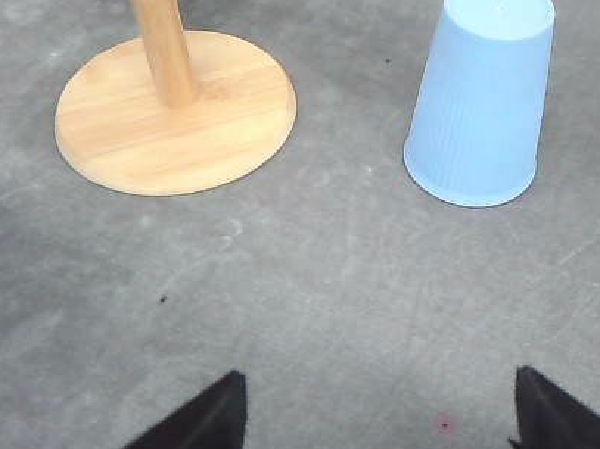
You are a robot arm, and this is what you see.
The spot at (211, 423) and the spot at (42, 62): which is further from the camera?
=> The spot at (42, 62), I'd say.
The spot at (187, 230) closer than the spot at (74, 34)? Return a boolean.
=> True
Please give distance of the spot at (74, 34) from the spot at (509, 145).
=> 33.2 cm or so.
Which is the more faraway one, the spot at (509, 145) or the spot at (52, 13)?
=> The spot at (52, 13) is more distant.
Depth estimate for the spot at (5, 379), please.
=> About 33.5 cm.
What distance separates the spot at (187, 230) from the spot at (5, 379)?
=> Around 11.5 cm.
